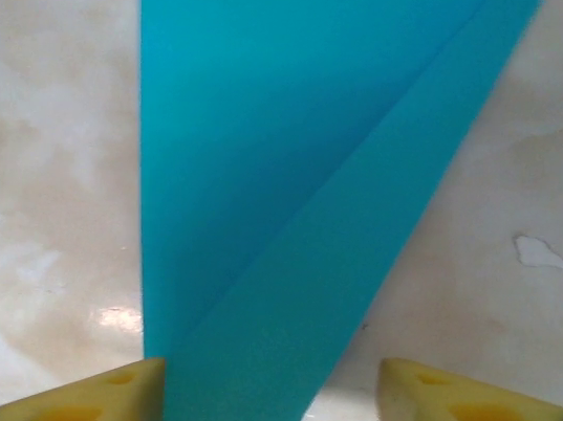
**Is the paper plane at [284, 199] less than 0.04 metres out from the lens?
a. Yes
b. No**
b.

**Please compute the straight-line distance between the spot at [158, 82] and the paper plane at [284, 199].
a. 0.043 metres
b. 0.028 metres
c. 0.066 metres
d. 0.100 metres**
a.

**Give the depth of the spot at [85, 329] relative to the camera.
a. 0.031 metres
b. 0.060 metres
c. 0.016 metres
d. 0.116 metres**
d.

**Could you estimate how far the spot at [158, 82] is from the camera?
a. 0.221 metres
b. 1.004 metres
c. 0.103 metres
d. 0.471 metres**
c.

